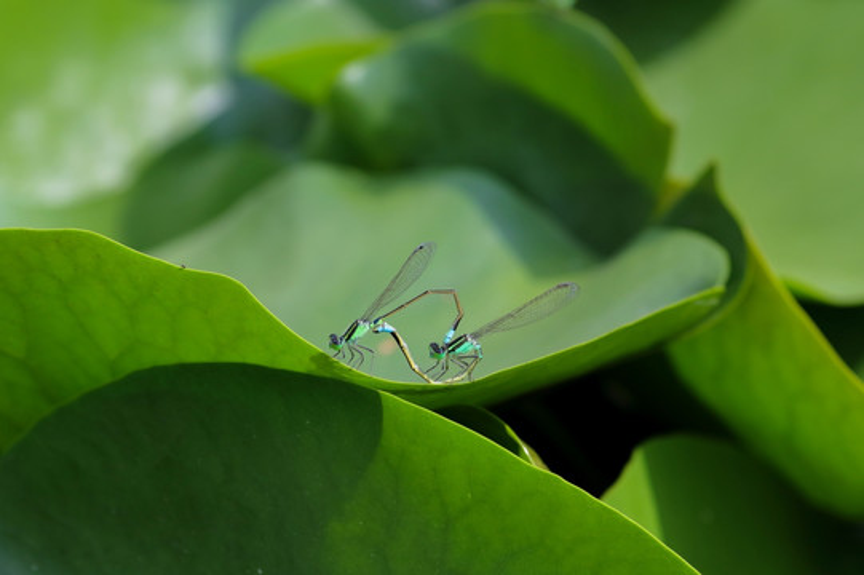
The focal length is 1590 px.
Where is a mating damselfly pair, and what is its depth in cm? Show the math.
Position in the image: (451, 344)
Edges: (329, 337), (575, 293)
Apparent span = sqrt((575 - 329)**2 + (337 - 293)**2) = 250 px
Real span ~ 3.5 cm
Depth = focal length * real span / apparent span = 1590 * 3.5 / 250 = 22.3 cm
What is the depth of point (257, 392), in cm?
19.0
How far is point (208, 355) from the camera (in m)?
0.192
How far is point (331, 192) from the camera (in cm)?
26.8
